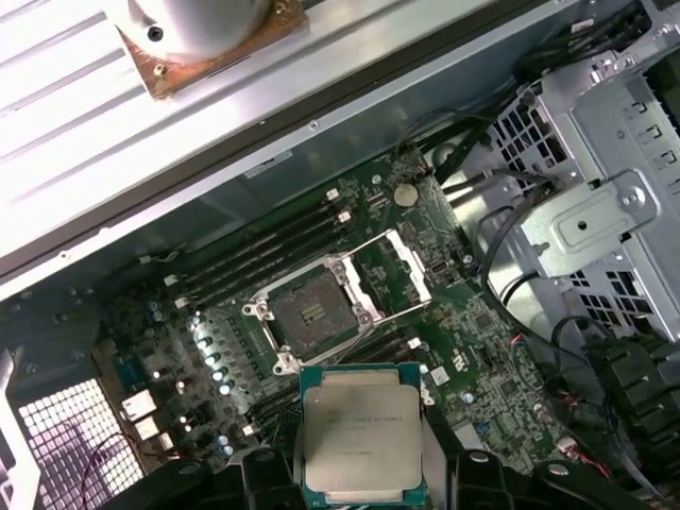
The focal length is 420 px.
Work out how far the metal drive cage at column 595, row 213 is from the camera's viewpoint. 0.271 metres
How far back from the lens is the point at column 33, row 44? 0.387 metres
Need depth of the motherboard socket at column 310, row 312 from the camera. 0.349 metres
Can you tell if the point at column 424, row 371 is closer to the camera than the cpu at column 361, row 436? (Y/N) N
